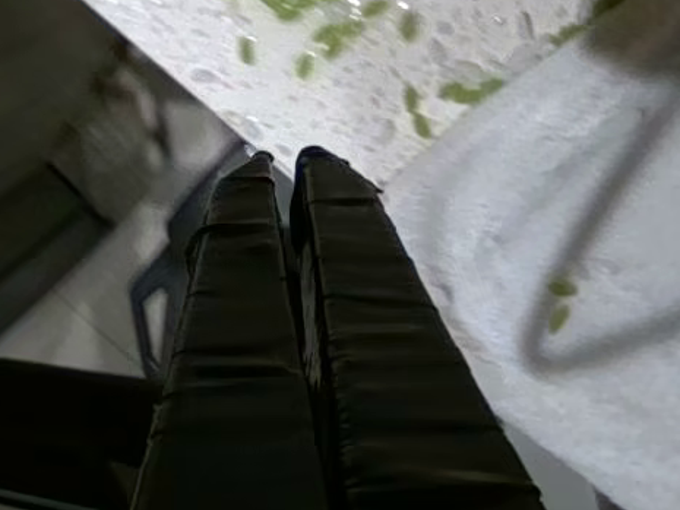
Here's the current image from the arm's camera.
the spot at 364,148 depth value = 281 millimeters
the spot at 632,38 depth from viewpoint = 243 millimeters
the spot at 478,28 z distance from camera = 255 millimeters
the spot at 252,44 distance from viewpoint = 278 millimeters
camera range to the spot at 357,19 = 264 millimeters
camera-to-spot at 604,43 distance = 245 millimeters
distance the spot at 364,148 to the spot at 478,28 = 49 millimeters
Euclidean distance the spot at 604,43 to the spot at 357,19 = 65 millimeters
